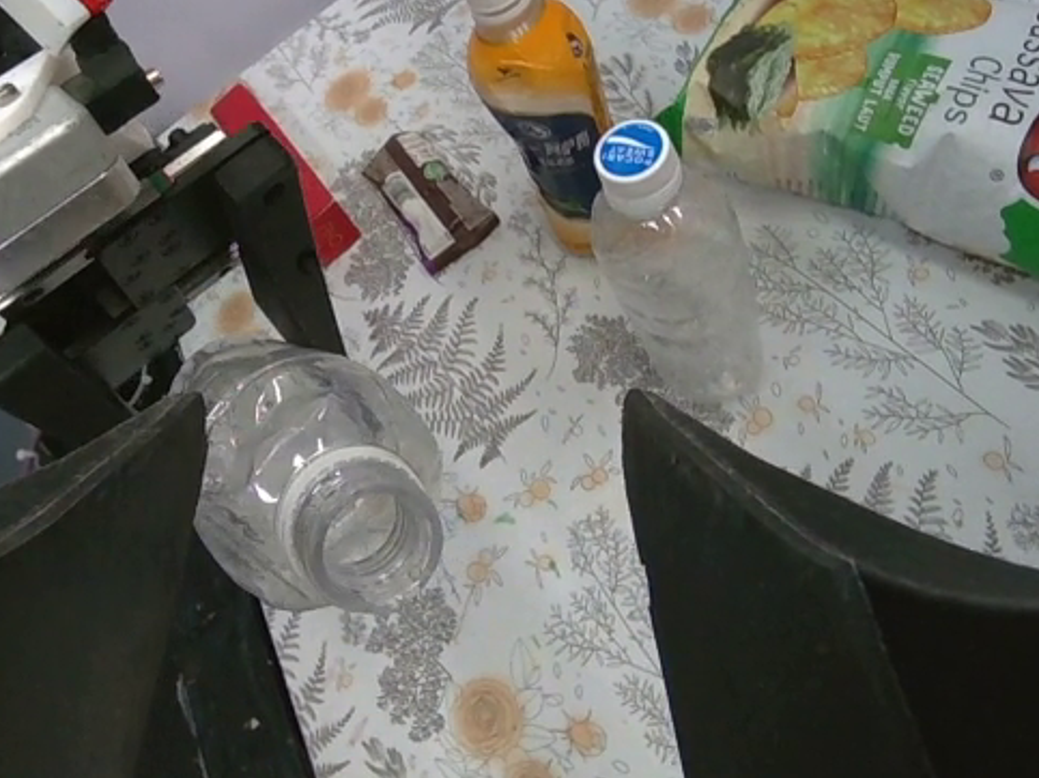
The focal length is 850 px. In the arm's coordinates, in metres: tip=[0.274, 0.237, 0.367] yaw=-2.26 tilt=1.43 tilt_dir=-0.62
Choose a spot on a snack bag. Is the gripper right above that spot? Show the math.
Snack bag: pixel (938, 108)
Going straight down, the gripper lands at: (713, 667)
Error right in the picture ~ 0.160 m
Error up in the picture ~ 0.228 m
Picture right, in the arm's axes = (cos(yaw), sin(yaw)) = (cos(-2.26), sin(-2.26)) = (-0.636, -0.772)
Picture up, in the arm's axes = (-sin(yaw), cos(yaw)) = (0.772, -0.636)
Move = error right * picture right + error up * picture up = 0.160 * (-0.636, -0.772) + 0.228 * (0.772, -0.636) = (0.074, -0.269) m
Target = tip + move = (0.274, 0.237) + (0.074, -0.269) = (0.348, -0.032) m
Length of the move = sqrt(0.074**2 + (-0.269)**2) = 0.279 m
Lined up (within 0.02 m)? 0.279 >= 0.02, so no
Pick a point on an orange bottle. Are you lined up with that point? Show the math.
Orange bottle: pixel (532, 61)
Going straight down, the gripper lands at: (713, 667)
Error right in the picture ~ -0.014 m
Error up in the picture ~ 0.250 m
Picture right, in the arm's axes = (cos(yaw), sin(yaw)) = (cos(-2.26), sin(-2.26)) = (-0.636, -0.772)
Picture up, in the arm's axes = (-sin(yaw), cos(yaw)) = (0.772, -0.636)
Move = error right * picture right + error up * picture up = -0.014 * (-0.636, -0.772) + 0.250 * (0.772, -0.636) = (0.202, -0.148) m
Target = tip + move = (0.274, 0.237) + (0.202, -0.148) = (0.476, 0.089) m
Length of the move = sqrt(0.202**2 + (-0.148)**2) = 0.250 m
Lined up (within 0.02 m)? 0.250 >= 0.02, so no
